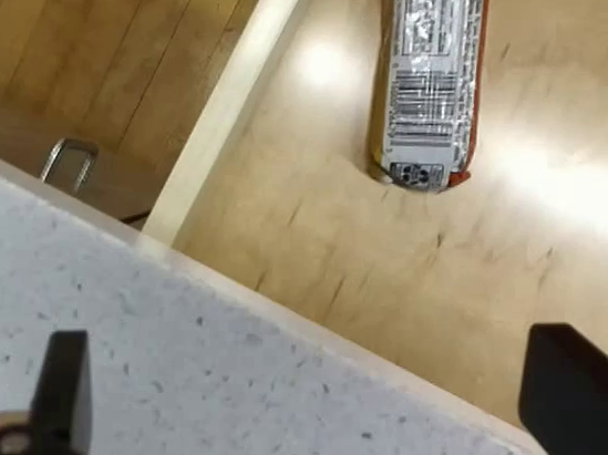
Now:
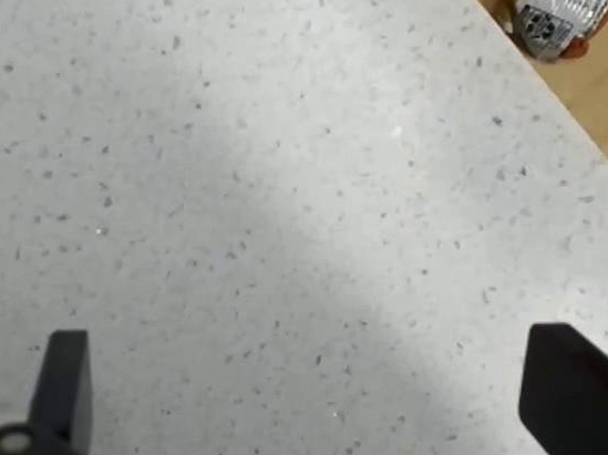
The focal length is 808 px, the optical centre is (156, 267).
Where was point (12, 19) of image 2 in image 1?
out of view
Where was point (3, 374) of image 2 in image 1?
out of view
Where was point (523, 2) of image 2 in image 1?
[387, 161]
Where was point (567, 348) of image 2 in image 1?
on the gripper
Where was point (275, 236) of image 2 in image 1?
out of view
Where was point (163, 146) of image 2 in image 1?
out of view
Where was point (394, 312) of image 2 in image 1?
out of view
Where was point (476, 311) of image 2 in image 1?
out of view
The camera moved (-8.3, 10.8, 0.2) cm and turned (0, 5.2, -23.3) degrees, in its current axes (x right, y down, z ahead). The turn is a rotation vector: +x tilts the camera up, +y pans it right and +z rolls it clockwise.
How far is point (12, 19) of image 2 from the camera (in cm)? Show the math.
In image 1: out of view, so can't triangulate
Depth by eye ≈ 24.4 cm
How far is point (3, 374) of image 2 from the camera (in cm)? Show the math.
In image 1: out of view, so can't triangulate
Depth by eye ≈ 25.2 cm
